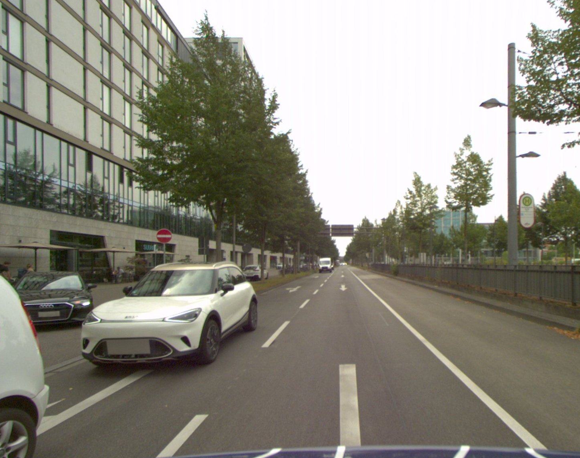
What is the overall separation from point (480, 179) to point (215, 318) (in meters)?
13.7

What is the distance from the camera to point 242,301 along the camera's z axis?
7.68 metres

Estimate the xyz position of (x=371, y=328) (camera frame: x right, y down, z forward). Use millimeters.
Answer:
(2112, 2505, 8875)

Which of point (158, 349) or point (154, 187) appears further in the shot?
point (154, 187)

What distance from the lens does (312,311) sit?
12.2 meters

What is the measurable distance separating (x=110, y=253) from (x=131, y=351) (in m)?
29.6

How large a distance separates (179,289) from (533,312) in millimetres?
8843

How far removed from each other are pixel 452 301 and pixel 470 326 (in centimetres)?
552

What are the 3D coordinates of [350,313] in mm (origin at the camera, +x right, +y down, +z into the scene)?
(2006, 2730, 11438)

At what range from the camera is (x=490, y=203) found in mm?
15304

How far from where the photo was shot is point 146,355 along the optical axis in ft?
17.2

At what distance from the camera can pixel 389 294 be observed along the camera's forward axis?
17668mm

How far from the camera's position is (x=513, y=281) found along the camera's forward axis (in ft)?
33.8

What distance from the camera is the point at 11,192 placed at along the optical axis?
80.8 feet

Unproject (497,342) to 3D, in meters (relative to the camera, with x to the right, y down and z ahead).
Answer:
(4.14, 2.25, 6.58)

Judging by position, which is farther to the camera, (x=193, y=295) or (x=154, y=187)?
(x=154, y=187)

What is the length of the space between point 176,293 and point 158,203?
115 ft

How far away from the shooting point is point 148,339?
205 inches

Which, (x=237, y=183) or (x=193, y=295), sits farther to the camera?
(x=237, y=183)

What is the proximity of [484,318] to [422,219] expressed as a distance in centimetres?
1657

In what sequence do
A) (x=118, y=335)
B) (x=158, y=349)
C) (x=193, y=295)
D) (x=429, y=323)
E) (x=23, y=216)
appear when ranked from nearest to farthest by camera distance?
(x=158, y=349) < (x=118, y=335) < (x=193, y=295) < (x=429, y=323) < (x=23, y=216)

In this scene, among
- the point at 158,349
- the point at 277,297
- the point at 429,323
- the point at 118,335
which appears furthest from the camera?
the point at 277,297

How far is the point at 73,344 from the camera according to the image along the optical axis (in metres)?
5.49
